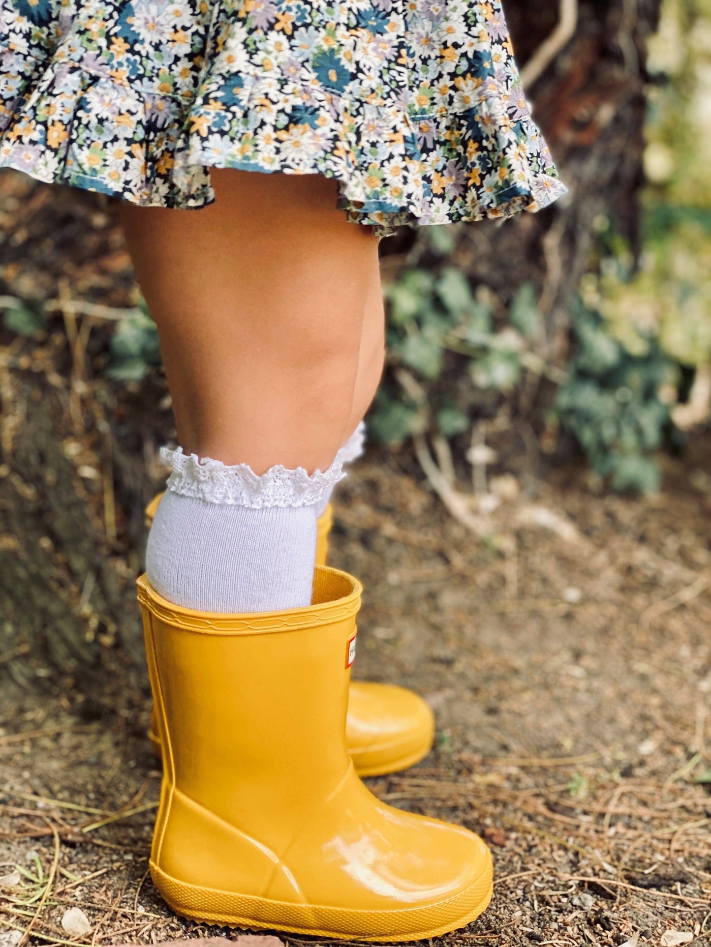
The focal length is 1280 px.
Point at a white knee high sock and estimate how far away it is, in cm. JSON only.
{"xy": [235, 536], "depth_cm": 63.6}
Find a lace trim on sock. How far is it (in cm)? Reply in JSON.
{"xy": [247, 481], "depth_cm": 63.6}
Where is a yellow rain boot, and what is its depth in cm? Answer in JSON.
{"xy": [370, 703], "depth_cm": 82.5}
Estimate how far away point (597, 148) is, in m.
1.208
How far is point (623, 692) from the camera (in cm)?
94.8
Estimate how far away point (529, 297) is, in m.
1.217
